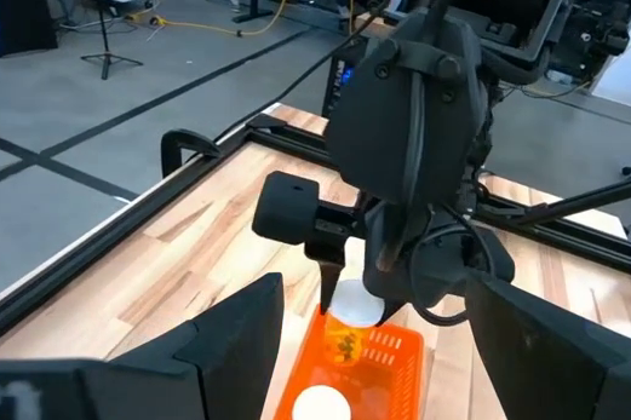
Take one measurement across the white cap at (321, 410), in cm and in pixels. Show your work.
Physical size: about 4.6 cm
Edges: (292, 410), (350, 410)
Size in pixels = 350 - 292 = 58 px
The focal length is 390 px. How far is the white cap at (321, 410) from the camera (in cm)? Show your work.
Distance from the camera = focal length * physical size / size in pixels = 390 * 4.6 / 58 = 30.9 cm
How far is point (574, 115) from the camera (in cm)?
375.0
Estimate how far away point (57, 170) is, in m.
1.81
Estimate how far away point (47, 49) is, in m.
2.82
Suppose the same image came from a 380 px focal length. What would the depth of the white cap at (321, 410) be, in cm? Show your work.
Distance from the camera = focal length * physical size / size in pixels = 380 * 4.6 / 58 = 30.1 cm
